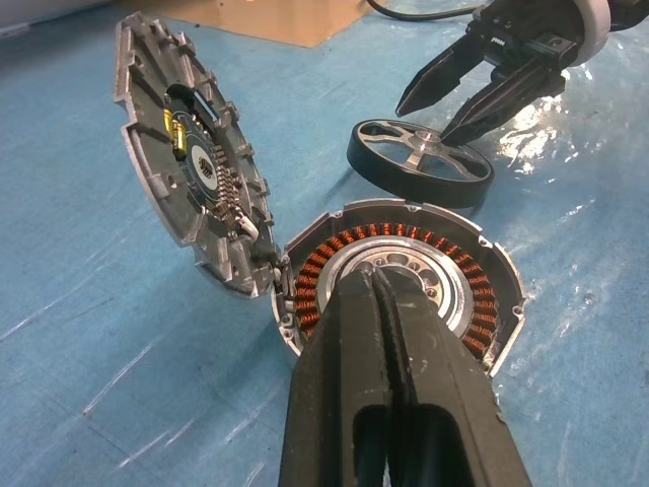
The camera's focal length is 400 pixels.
How far do you reckon the spot at [100, 384] is from the spot at [268, 76]? (in meters) A rough figure will do. Just the number.
Answer:
0.28
Less than 0.41 meters between the lens and the spot at [462, 151]? (Y/N)
Answer:
Y
Camera-to-spot at [434, 267] range? (in meters) A rough figure will do. Just the number.
Answer:
0.14
